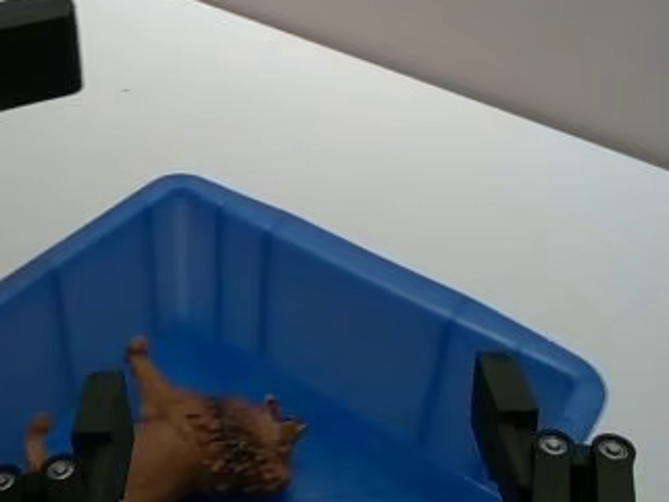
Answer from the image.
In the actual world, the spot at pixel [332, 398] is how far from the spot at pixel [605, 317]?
14.6 cm
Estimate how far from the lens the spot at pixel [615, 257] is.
42.8 cm
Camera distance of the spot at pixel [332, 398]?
33.0 cm
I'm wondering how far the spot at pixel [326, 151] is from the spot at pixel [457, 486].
22.5 cm
